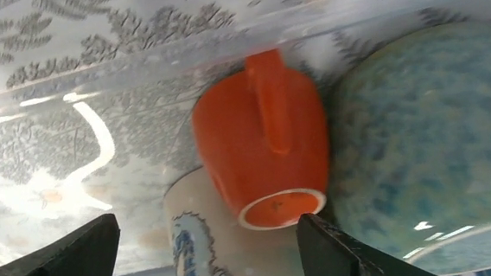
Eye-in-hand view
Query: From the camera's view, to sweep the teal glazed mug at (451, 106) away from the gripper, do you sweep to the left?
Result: no
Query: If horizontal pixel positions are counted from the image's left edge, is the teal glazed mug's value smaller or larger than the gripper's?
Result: larger
